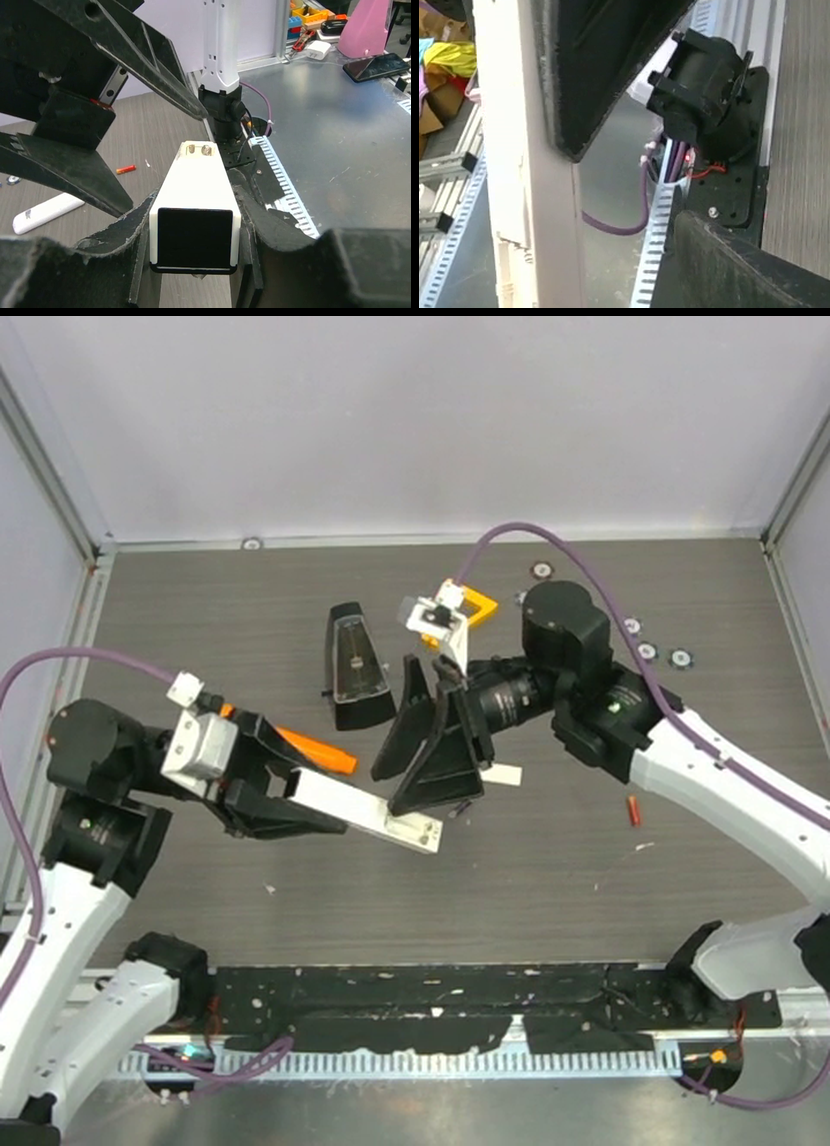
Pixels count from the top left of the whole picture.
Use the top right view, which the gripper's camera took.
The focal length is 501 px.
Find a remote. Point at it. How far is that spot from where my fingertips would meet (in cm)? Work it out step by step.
Where the fingertips would meet: pixel (542, 213), depth ≈ 14.9 cm
Remote: pixel (535, 248), depth ≈ 16.2 cm
Ahead = object depth - fingertip depth = 16.2 - 14.9 = 1.3 cm
Right of the fingertips ≈ -0.3 cm
Down from the fingertips ≈ 1.3 cm
Total distance = sqrt(ahead^2 + right^2 + down^2) = sqrt(1.3^2 + (-0.3)^2 + 1.3^2) = 1.9 cm
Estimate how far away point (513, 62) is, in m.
0.16
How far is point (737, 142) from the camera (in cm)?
50.8
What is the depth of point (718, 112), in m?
0.45
